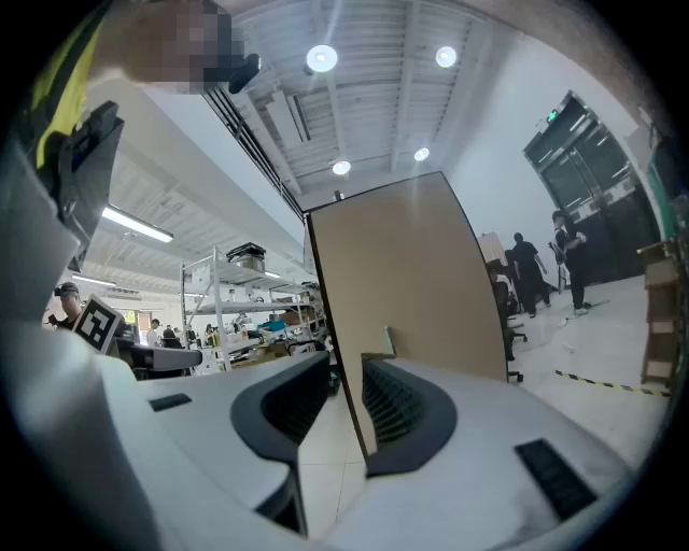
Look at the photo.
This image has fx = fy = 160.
Operator: depth of the point at pixel x=387, y=342
(Unit: m) Leave out the unit.
Robot: 0.78
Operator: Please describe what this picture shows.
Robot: A fisheye view from a gripper shows a large brown panel in front of its jaws, inside a bright, high-ceilinged workspace with shelving and several people in the background.
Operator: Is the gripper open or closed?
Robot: Partly open.
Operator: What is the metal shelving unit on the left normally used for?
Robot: It is normally used for storing items.
